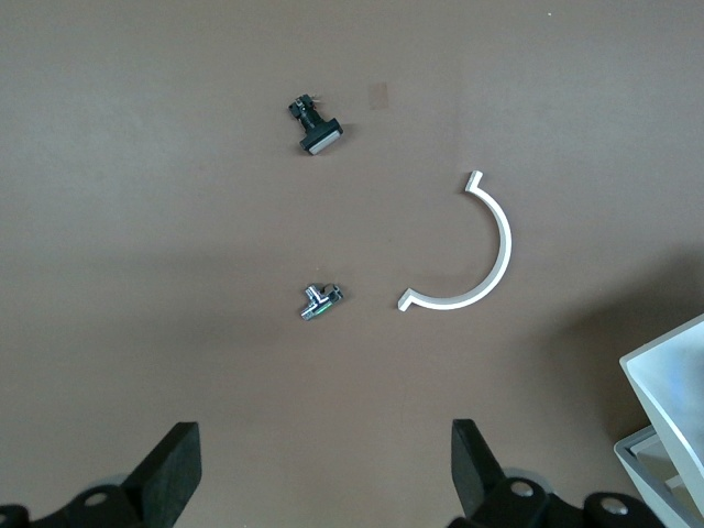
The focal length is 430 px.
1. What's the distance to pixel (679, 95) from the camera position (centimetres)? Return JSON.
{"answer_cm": 49.3}
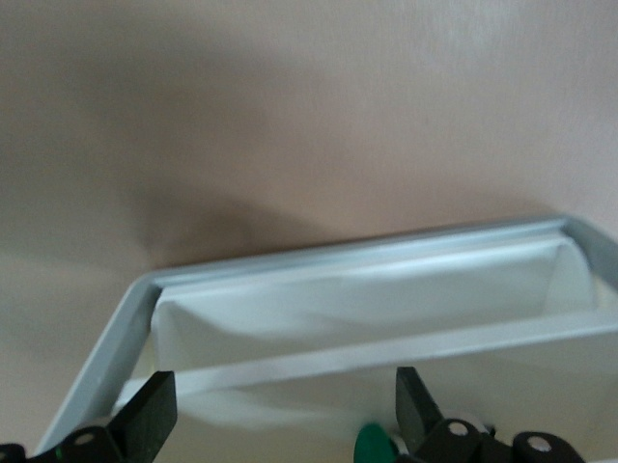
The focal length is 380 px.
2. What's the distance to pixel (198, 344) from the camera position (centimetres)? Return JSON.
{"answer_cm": 23.2}
